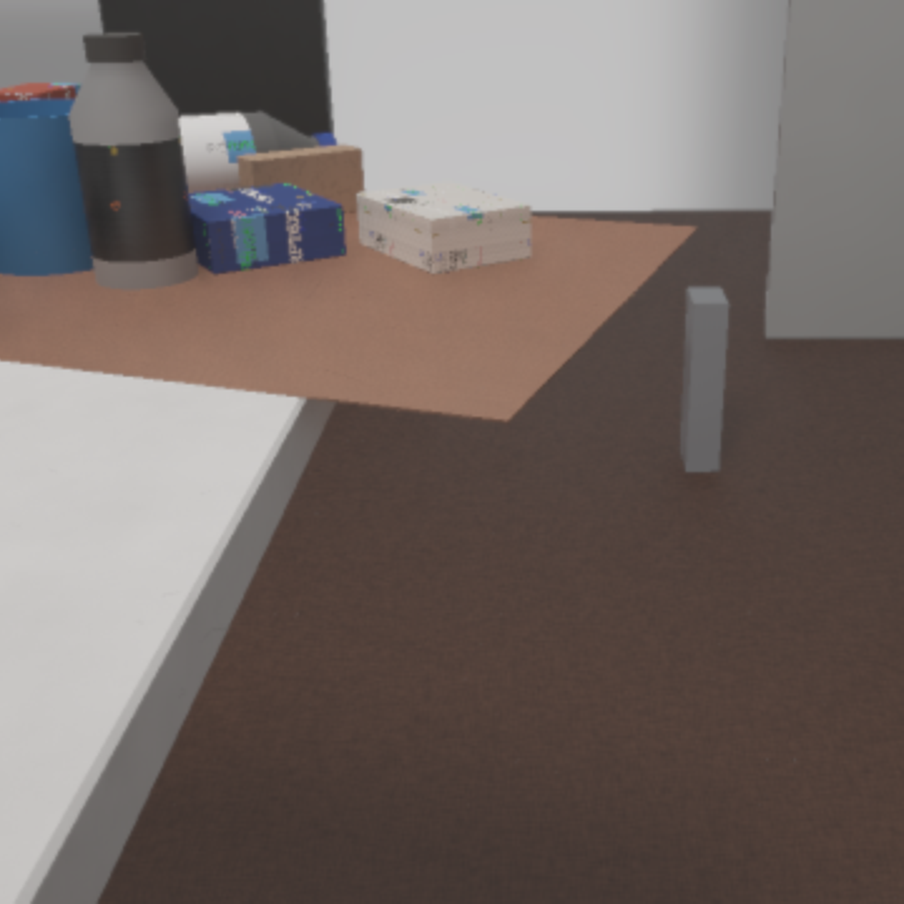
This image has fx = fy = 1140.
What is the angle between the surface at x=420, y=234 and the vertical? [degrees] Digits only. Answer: 0
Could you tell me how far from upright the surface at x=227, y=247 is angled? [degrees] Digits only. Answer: 0
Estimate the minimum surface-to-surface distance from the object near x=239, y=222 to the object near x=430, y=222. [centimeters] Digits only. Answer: 2.0
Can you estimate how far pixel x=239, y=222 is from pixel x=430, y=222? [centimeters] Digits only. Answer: 11.0
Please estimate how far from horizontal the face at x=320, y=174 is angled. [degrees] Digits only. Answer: 90
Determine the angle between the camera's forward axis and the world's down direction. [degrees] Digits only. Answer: 67
